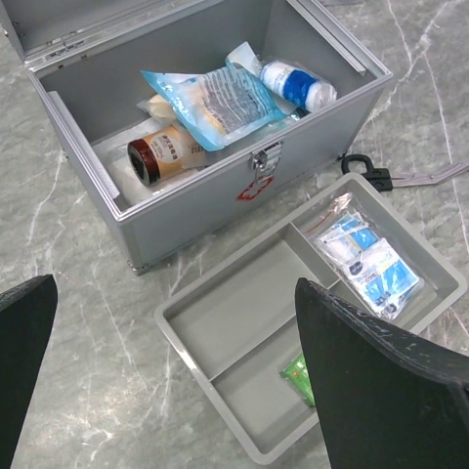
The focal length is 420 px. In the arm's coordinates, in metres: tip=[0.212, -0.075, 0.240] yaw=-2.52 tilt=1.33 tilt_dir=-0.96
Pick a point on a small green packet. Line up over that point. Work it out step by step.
Small green packet: at (294, 373)
Where the gripper would land: (177, 374)
Error right in the image ≈ 0.095 m
Error up in the image ≈ -0.002 m
Image right, in the arm's axes = (cos(yaw), sin(yaw)) = (cos(-2.52), sin(-2.52)) = (-0.813, -0.582)
Image up, in the arm's axes = (-sin(yaw), cos(yaw)) = (0.582, -0.813)
Move = error right · image right + error up · image up = 0.095 · (-0.813, -0.582) + (-0.002) · (0.582, -0.813) = (-0.078, -0.054) m
Target = tip + move = (0.212, -0.075) + (-0.078, -0.054) = (0.134, -0.129) m
Length of the move = √((-0.078)² + (-0.054)²) = 0.095 m
Lined up before moving (within 0.02 m)? 0.095 ≥ 0.02, so no
